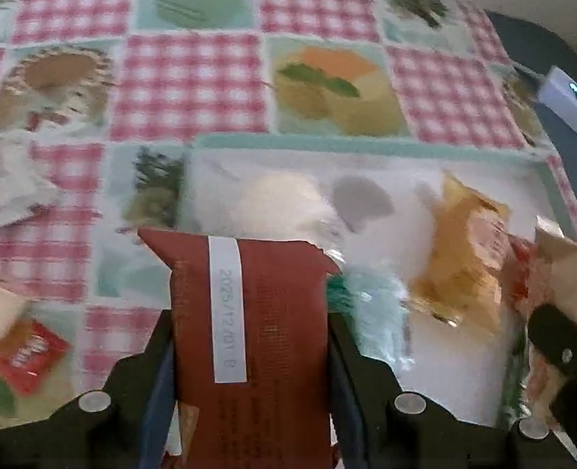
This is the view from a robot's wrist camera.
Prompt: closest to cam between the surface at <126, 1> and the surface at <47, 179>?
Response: The surface at <47, 179>

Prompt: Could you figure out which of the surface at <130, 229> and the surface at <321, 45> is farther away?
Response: The surface at <321, 45>

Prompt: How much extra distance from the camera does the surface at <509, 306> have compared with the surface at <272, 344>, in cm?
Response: 17.6 cm

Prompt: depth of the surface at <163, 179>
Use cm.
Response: 28.7 cm

